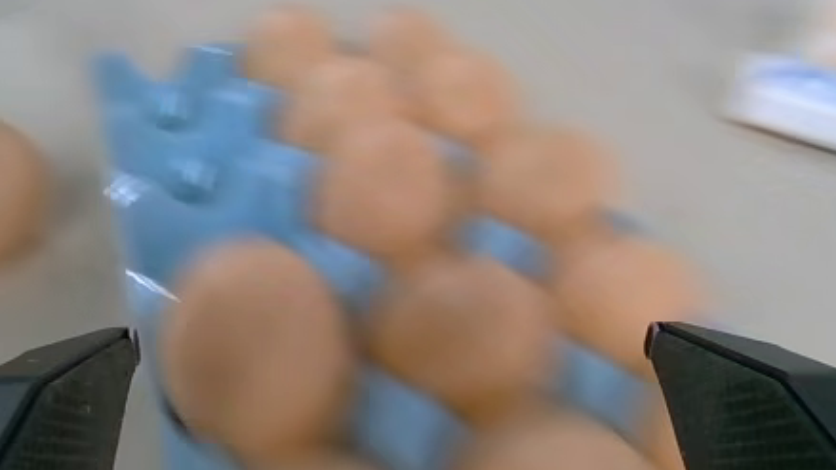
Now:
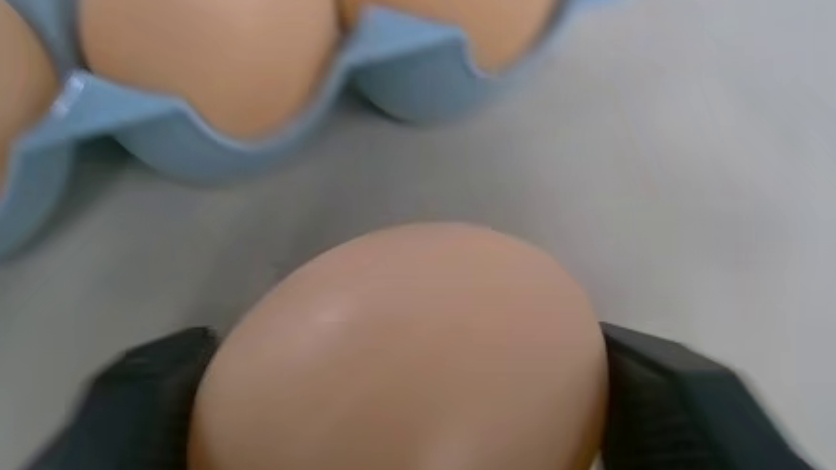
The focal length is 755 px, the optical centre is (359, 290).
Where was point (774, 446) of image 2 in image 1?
on the gripper
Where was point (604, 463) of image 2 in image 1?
on the gripper
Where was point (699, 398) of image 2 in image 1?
on the gripper
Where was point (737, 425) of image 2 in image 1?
on the gripper
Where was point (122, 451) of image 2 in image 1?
on the gripper
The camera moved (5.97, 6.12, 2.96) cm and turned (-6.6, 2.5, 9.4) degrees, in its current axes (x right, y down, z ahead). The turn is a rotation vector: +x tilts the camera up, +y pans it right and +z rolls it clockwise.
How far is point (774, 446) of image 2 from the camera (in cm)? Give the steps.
In image 1: it moves with the camera, so can't triangulate
Depth by eye ≈ 6.7 cm
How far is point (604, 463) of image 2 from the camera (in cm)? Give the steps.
In image 1: it moves with the camera, so can't triangulate
Depth by eye ≈ 9.0 cm
